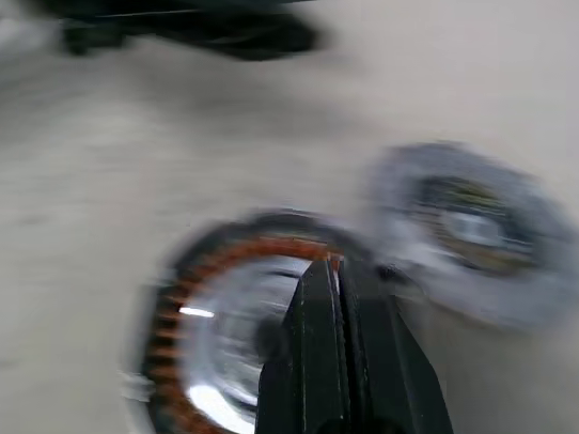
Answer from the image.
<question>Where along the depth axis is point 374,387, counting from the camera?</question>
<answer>6.4 centimeters.</answer>
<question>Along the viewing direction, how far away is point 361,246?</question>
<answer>12.9 centimeters.</answer>
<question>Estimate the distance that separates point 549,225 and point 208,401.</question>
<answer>14.1 centimeters.</answer>
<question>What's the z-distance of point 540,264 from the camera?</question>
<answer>15.3 centimeters.</answer>
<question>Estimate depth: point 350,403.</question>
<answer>6.7 centimeters.</answer>
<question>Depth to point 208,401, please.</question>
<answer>10.9 centimeters.</answer>
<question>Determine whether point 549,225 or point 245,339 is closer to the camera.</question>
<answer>Point 245,339.</answer>
